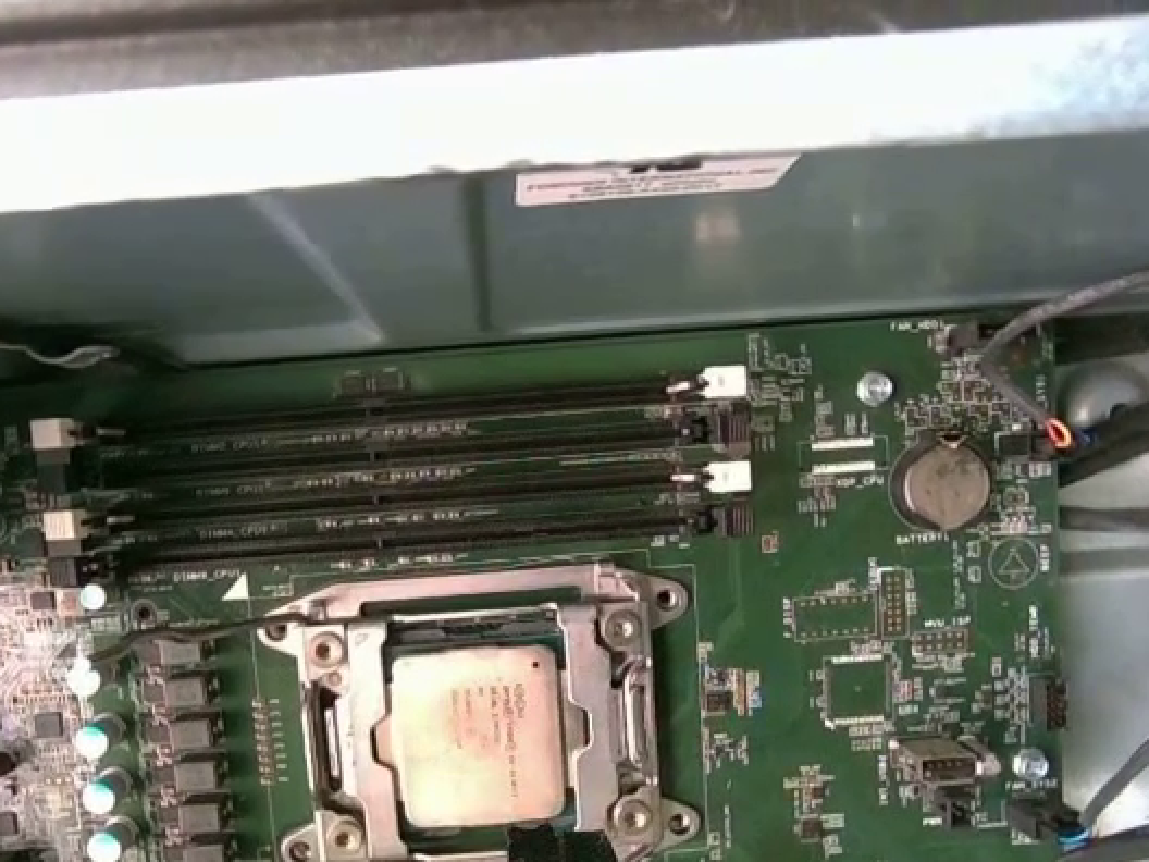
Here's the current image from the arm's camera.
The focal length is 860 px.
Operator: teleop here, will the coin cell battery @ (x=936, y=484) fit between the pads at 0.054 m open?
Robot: yes
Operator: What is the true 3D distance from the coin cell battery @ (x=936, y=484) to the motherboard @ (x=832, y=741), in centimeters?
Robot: ~6.7 cm
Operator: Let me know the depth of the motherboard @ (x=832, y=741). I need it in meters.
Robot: ~0.211 m
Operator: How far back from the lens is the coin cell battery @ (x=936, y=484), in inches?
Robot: ~7.8 in
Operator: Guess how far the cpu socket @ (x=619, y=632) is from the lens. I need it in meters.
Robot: ~0.202 m
